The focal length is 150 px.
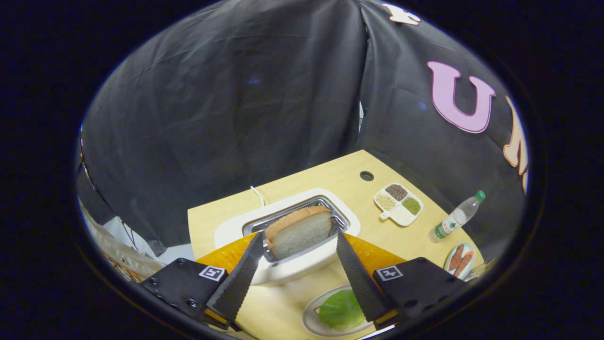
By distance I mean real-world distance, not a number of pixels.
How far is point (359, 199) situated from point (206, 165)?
2.020 ft

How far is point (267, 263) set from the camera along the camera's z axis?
15.1 cm

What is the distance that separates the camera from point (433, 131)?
1.322 ft

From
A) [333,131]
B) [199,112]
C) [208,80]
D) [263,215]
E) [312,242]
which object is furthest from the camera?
[333,131]

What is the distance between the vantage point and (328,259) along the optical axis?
177 mm

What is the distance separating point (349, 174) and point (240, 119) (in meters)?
0.476

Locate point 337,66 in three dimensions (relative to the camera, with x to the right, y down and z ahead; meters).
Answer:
(0.130, -0.532, 0.484)

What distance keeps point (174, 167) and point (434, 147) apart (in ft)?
3.471

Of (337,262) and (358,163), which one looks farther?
(358,163)

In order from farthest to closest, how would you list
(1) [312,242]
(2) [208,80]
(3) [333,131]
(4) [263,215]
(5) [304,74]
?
(3) [333,131] > (5) [304,74] > (2) [208,80] > (4) [263,215] > (1) [312,242]

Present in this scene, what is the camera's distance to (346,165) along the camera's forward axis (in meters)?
0.586

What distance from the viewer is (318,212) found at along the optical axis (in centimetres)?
16.3

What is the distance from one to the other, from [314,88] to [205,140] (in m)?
0.510

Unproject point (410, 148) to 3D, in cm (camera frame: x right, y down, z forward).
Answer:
(42.7, -13.0, 52.4)

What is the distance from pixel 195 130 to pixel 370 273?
2.150 ft

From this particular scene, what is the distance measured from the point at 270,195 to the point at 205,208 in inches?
8.41

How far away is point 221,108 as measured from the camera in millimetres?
454

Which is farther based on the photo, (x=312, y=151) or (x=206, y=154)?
(x=312, y=151)

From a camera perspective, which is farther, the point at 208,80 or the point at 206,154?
the point at 206,154

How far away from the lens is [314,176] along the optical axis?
1.736ft

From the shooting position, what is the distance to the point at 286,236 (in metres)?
0.155

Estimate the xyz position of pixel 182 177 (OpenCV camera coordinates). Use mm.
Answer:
(-556, 7, 531)

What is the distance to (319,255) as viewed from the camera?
16.4 cm
